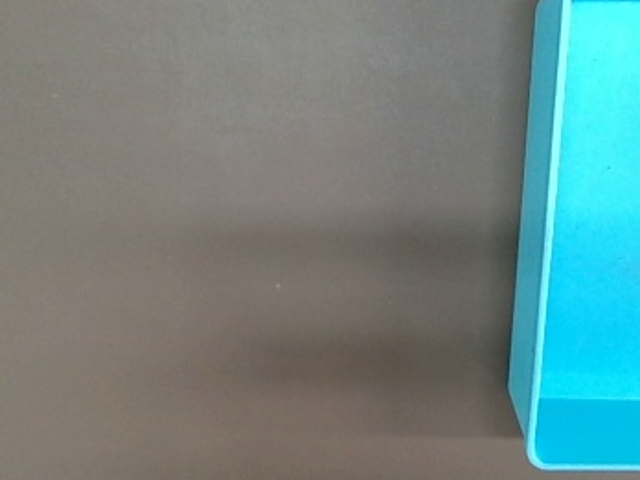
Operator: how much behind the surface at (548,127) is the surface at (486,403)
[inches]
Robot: 4.9
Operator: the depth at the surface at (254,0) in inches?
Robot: 20.3
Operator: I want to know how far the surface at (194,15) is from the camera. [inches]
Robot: 20.4
